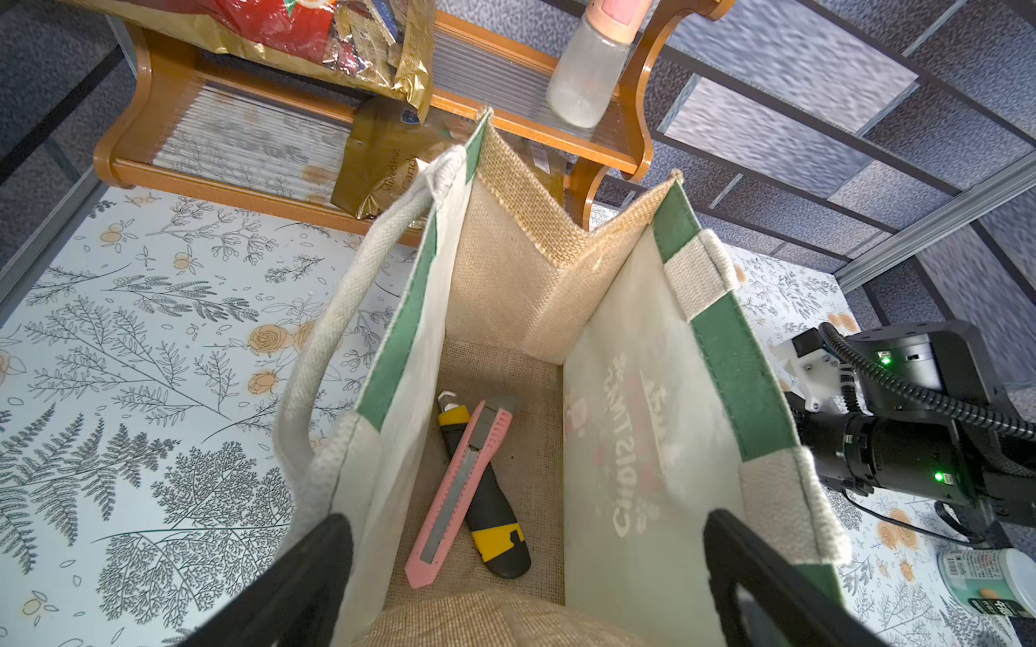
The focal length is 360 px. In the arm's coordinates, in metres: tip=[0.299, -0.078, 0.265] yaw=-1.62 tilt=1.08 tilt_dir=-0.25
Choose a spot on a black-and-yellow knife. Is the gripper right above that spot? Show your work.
Black-and-yellow knife: at (491, 520)
Where the gripper would land: (421, 556)
Gap right in the picture ≈ 0.052 m
Gap up in the picture ≈ 0.025 m
Picture right, in the arm's axes = (cos(yaw), sin(yaw)) = (cos(-1.62), sin(-1.62)) = (-0.049, -0.999)
Picture up, in the arm's axes = (-sin(yaw), cos(yaw)) = (0.999, -0.049)
Move = gap right × picture right + gap up × picture up = 0.052 × (-0.049, -0.999) + 0.025 × (0.999, -0.049) = (0.022, -0.053) m
Goal = tip + move = (0.299, -0.078) + (0.022, -0.053) = (0.321, -0.131) m
Distance to move = √(0.022² + (-0.053)²) = 0.057 m
Lined up (within 0.02 m)? 0.057 ≥ 0.02, so no
